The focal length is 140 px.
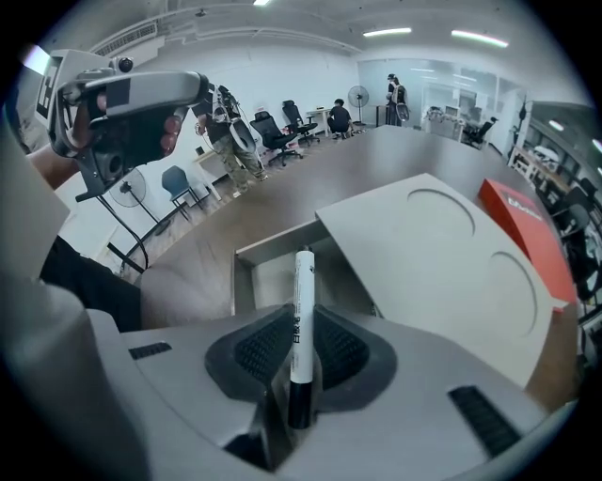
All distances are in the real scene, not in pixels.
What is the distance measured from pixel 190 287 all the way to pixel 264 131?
10.033ft

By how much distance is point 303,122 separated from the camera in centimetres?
311.8

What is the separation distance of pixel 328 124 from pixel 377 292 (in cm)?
394.4

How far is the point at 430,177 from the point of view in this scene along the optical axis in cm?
15.2

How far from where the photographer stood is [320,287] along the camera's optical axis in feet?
0.463

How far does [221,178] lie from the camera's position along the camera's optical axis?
111.52 inches

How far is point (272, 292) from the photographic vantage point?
147 mm

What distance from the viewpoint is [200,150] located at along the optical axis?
193.1cm

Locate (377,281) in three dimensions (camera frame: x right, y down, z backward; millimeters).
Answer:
(52, 30, -93)

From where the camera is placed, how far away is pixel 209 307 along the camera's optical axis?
0.488 ft

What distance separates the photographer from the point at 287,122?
296.0 cm

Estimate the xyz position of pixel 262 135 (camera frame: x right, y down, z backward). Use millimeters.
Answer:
(-768, -1933, -2250)

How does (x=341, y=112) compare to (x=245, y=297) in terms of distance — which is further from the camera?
(x=341, y=112)

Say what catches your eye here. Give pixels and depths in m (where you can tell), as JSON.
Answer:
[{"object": "open box", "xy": [274, 247], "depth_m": 0.159}, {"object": "desk", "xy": [376, 159], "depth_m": 0.317}, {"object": "opened lid", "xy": [442, 253]}, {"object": "red book", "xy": [522, 231]}, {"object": "marker", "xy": [304, 281]}]

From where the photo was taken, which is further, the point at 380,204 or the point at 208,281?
the point at 208,281

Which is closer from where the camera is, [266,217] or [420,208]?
[420,208]

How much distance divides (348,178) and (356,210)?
172 millimetres

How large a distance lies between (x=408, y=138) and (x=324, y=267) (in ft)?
2.122
